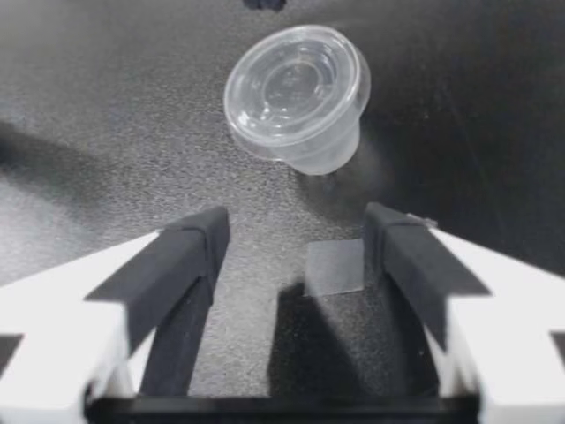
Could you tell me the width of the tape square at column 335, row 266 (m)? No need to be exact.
0.02 m

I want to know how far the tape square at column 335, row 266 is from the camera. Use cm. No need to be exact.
17 cm

